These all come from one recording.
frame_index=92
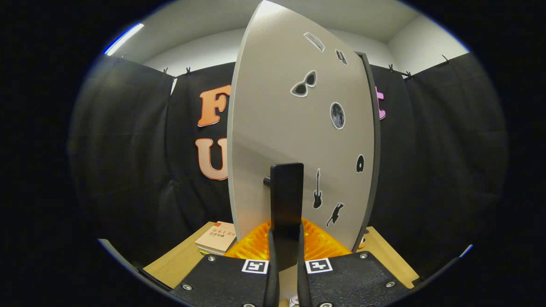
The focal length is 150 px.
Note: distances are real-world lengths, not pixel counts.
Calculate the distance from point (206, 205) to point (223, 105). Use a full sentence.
The distance of point (206, 205) from point (223, 105) is about 77.5 cm.
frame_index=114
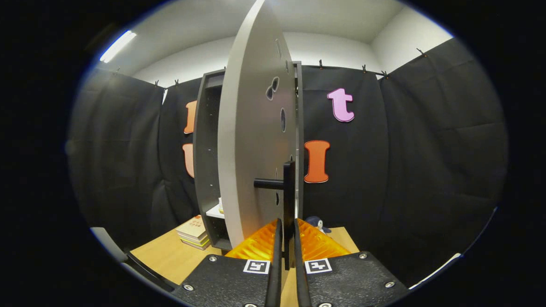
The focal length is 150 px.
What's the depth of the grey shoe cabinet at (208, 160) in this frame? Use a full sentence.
The depth of the grey shoe cabinet at (208, 160) is 55.7 cm.
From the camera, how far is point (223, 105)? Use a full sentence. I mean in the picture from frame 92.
In camera coordinates, point (223, 105) has a depth of 89.1 cm.
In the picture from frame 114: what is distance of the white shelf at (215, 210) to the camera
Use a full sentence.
The white shelf at (215, 210) appears at a camera distance of 52.3 cm.
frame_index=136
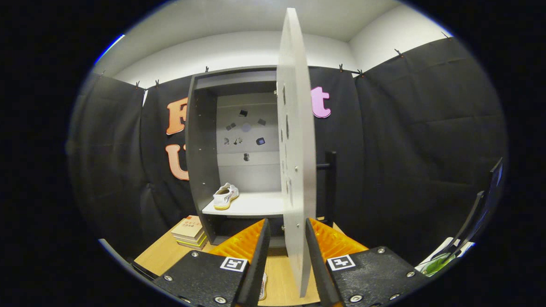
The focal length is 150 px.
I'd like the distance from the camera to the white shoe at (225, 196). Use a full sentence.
From the viewpoint of this photo, the white shoe at (225, 196) is 55.3 cm away.
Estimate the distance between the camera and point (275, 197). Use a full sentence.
From where the picture was taken, point (275, 197) is about 66.2 cm away.
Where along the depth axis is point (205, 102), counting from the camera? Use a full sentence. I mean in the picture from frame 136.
The estimated depth of point (205, 102) from the camera is 62.6 cm.
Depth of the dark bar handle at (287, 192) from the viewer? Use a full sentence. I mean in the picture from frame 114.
Along the camera's viewing axis, the dark bar handle at (287, 192) is 11.8 cm out.
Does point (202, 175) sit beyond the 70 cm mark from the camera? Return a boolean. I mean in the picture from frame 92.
True
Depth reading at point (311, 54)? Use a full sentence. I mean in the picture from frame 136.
The camera is separated from point (311, 54) by 109.9 cm.
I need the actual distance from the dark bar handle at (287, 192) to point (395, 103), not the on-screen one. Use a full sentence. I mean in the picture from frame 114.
A string stretched from the dark bar handle at (287, 192) to point (395, 103) would measure 116.3 cm.
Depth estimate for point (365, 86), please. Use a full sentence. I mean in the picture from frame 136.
From where the picture was taken, point (365, 86) is about 94.2 cm away.
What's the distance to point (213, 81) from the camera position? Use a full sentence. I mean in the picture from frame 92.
The z-distance from the camera to point (213, 81) is 91.9 cm.
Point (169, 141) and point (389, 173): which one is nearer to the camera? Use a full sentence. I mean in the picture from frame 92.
Comparing point (169, 141) and point (389, 173), the smaller distance from the camera belongs to point (389, 173).
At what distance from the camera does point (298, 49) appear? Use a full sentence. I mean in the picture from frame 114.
Seen from the camera, point (298, 49) lies at a depth of 108.3 cm.
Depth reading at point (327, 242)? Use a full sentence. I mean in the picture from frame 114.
Along the camera's viewing axis, point (327, 242) is 8.4 cm out.
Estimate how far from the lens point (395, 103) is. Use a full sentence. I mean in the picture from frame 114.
In camera coordinates, point (395, 103) has a depth of 76.9 cm.
